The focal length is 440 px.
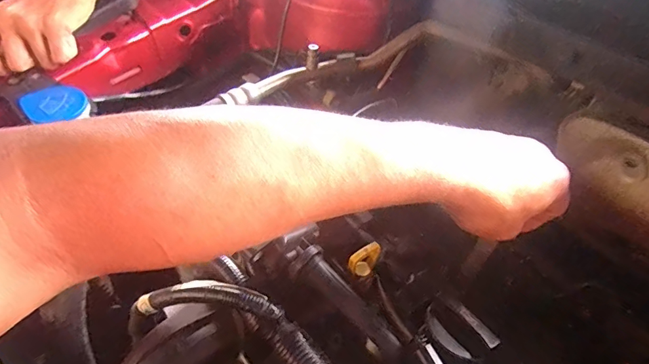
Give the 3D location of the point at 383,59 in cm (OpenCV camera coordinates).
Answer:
(7.8, -16.1, 57.1)

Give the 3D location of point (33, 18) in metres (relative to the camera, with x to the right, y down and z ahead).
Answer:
(-0.316, -0.178, 0.475)

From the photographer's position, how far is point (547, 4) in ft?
1.96

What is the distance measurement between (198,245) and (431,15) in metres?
0.51

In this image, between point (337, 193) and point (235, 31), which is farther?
point (235, 31)

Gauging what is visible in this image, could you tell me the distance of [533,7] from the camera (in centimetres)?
60.4

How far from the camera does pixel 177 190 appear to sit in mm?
197

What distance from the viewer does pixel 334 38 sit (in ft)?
2.09

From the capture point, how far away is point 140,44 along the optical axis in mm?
580

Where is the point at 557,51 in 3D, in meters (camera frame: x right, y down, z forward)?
(0.334, -0.187, 0.622)

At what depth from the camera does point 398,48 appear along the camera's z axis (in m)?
0.57

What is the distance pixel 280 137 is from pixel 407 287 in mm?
220

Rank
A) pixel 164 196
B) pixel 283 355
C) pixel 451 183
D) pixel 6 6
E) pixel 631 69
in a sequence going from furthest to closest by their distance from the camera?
pixel 631 69 > pixel 6 6 > pixel 283 355 > pixel 451 183 > pixel 164 196

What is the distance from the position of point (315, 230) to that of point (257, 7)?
424 mm

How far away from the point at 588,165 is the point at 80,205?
0.63 meters

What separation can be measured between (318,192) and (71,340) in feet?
1.09

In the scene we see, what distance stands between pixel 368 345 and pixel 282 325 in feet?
0.35

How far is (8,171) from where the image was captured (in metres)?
0.17

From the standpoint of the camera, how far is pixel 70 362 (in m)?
0.42

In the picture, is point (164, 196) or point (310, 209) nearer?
point (164, 196)

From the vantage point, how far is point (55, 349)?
0.41 metres

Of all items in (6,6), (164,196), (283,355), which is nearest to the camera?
(164,196)

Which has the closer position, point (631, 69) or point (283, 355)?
point (283, 355)
